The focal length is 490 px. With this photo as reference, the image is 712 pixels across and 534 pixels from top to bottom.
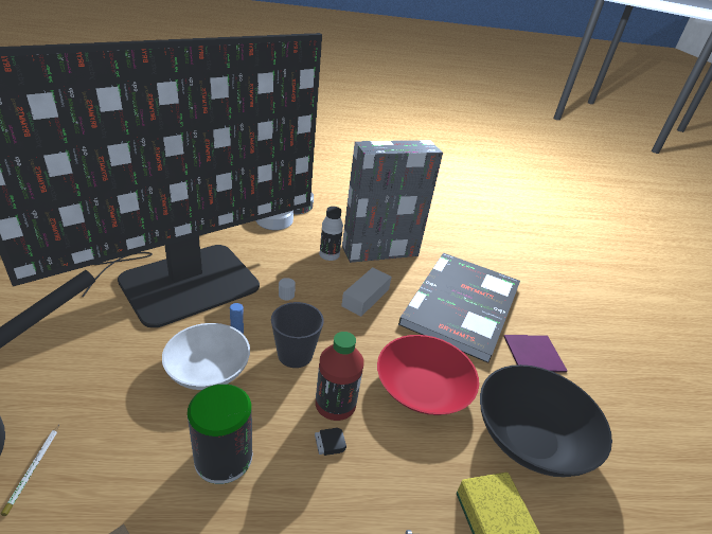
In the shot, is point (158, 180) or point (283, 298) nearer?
point (158, 180)

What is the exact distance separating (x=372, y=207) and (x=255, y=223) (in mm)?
300

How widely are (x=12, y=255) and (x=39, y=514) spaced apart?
0.346 meters

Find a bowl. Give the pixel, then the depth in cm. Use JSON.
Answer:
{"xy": [206, 355], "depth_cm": 76.8}

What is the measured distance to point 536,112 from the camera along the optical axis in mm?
2017

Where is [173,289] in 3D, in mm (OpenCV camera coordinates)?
(-331, 41, 874)

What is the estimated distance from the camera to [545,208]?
132.9 centimetres

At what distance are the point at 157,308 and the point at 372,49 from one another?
7.216 ft

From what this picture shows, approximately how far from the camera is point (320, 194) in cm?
124.5

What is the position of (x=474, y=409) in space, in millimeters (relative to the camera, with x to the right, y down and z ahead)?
(181, 219, 752)

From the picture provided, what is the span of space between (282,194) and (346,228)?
0.163 meters

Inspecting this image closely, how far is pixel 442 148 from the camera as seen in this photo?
1.586 m

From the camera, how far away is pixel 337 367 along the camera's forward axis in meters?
0.649

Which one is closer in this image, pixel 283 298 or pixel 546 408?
pixel 546 408

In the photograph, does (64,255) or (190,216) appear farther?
(190,216)

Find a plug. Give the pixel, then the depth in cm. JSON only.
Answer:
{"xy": [331, 441], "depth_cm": 66.5}

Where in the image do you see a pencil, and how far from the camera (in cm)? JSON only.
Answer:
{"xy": [29, 473], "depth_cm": 58.3}

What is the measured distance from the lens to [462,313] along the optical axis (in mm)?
903

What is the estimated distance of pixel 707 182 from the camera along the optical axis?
161.2 cm

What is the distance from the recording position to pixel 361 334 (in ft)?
2.803
